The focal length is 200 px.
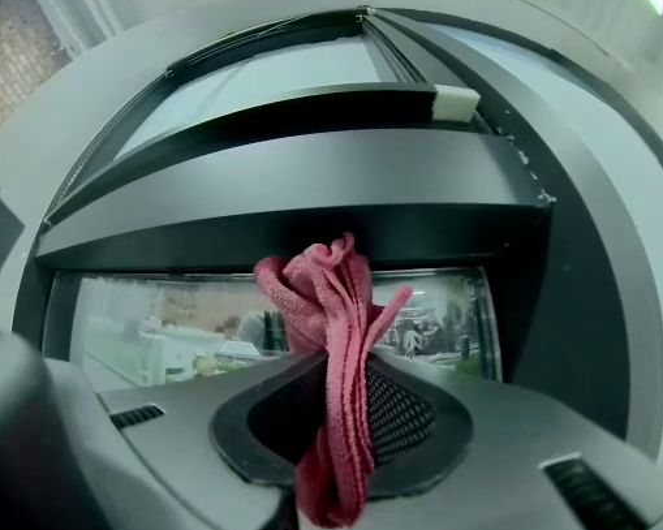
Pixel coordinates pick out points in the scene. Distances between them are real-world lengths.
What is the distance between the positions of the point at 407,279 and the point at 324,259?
7.3 centimetres

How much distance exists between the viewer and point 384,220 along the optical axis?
0.090 m

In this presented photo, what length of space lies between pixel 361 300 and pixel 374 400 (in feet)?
0.174

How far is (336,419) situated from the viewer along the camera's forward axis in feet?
0.301

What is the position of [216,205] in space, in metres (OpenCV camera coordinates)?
(-0.062, -0.031, 0.096)

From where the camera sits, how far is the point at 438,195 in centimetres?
7.7

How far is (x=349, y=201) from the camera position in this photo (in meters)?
0.083

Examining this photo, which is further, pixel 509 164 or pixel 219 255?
pixel 219 255

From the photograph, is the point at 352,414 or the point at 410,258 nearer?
the point at 352,414

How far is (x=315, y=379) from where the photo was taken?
0.299 ft

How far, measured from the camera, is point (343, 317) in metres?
0.104

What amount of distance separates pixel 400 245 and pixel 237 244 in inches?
3.93

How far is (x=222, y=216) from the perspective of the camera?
9.2 cm

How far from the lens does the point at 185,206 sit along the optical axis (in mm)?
100

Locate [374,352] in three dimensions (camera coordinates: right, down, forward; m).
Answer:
(0.022, 0.047, 0.099)

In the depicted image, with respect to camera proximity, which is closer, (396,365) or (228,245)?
(396,365)

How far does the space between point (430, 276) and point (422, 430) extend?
0.111 meters

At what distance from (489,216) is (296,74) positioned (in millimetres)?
444

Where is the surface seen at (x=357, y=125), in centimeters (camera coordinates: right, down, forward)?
(1.7, -9.7, 11.8)

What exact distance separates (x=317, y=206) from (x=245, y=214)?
0.116 ft

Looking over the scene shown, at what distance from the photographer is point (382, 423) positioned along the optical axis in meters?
0.080
